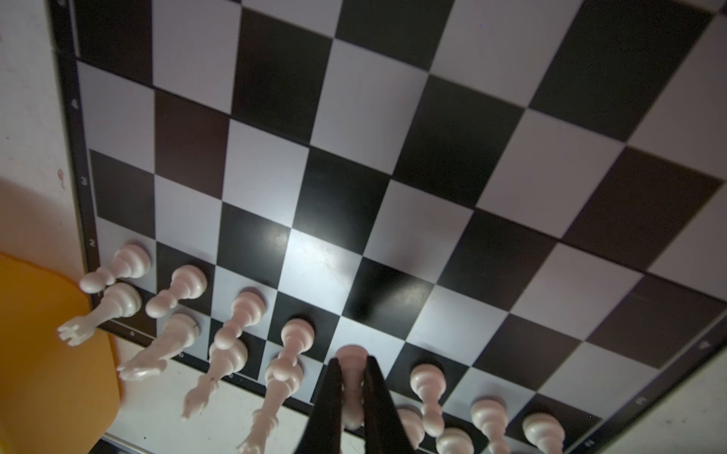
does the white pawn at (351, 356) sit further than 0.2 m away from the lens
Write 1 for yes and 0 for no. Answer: 0
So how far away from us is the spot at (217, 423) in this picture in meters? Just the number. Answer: 0.198
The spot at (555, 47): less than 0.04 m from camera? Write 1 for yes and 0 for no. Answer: 0
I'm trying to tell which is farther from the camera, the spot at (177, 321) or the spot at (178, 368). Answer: spot at (178, 368)
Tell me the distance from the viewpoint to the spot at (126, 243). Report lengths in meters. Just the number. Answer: 0.126
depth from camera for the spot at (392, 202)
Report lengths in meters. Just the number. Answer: 0.095
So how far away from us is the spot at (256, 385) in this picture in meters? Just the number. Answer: 0.147
